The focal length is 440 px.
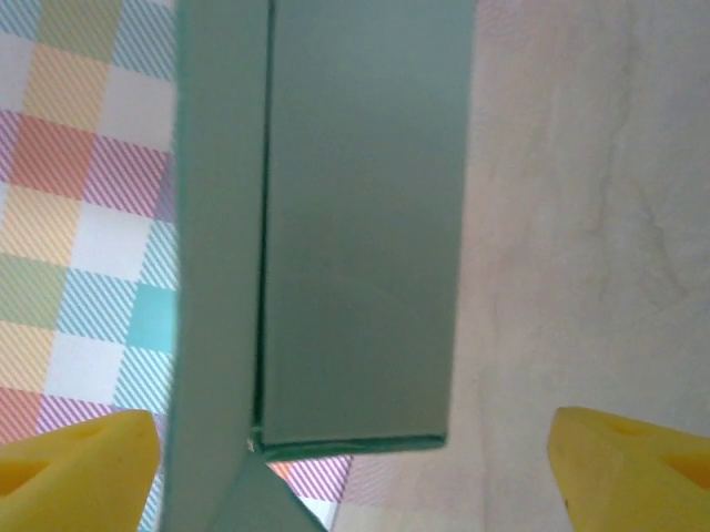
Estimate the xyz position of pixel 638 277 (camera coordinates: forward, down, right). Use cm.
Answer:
(21.5, 0.5, 14.5)

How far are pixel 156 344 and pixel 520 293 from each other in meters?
0.491

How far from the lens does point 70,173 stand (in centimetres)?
55.9

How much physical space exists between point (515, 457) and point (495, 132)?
29.4 cm

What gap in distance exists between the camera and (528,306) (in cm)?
30.0

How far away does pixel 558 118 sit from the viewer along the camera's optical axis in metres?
0.318

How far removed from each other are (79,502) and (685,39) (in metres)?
0.307

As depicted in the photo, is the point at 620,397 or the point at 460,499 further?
the point at 460,499

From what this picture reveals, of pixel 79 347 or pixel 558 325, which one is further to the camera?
pixel 79 347

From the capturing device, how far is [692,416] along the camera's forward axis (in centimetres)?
17.4

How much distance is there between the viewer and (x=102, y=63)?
549mm

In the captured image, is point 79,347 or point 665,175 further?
point 79,347

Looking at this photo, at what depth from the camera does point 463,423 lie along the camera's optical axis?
1.136 ft

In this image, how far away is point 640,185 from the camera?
228mm

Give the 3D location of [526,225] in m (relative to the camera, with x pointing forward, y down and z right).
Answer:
(0.328, -0.032, 0.134)

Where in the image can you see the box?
(361, 222)

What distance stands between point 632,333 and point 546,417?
76 millimetres

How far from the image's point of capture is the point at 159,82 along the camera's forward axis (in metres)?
0.559
